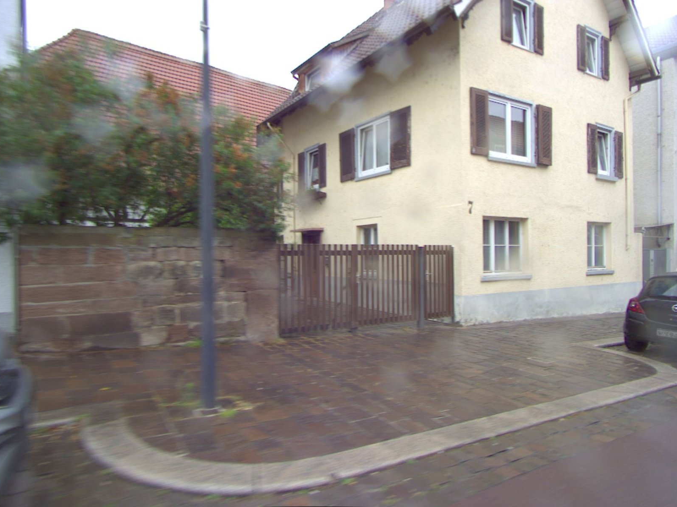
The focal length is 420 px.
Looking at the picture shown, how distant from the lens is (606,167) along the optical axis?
13.6 m

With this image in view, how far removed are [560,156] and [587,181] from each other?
1.52 m

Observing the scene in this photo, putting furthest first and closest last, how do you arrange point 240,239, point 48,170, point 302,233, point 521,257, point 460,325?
point 302,233 > point 521,257 > point 460,325 > point 240,239 > point 48,170

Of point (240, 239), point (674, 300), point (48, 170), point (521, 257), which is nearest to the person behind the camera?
point (48, 170)

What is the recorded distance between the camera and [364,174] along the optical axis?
40.3ft

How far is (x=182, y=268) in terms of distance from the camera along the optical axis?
625cm

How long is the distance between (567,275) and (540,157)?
340cm

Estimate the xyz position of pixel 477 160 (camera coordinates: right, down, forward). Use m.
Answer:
(3.27, -2.12, 10.09)

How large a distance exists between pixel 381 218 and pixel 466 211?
2.55m

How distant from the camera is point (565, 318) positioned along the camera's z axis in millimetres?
12000

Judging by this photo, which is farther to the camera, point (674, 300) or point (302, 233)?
point (302, 233)

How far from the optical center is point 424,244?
10.5 metres

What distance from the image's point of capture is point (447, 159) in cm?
996

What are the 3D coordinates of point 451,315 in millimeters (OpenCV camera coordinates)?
(2609, 1389, 9822)

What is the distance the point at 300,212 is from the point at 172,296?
929 centimetres

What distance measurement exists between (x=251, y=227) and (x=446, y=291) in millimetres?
5093

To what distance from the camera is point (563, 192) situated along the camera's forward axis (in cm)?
1207

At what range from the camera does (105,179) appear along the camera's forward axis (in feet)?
22.3

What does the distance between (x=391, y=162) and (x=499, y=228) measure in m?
3.37

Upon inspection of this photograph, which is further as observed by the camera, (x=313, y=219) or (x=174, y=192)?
(x=313, y=219)

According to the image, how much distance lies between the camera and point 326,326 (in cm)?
802

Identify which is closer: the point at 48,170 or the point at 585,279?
the point at 48,170

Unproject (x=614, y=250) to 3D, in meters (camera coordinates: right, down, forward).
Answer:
(8.69, -0.09, 13.68)
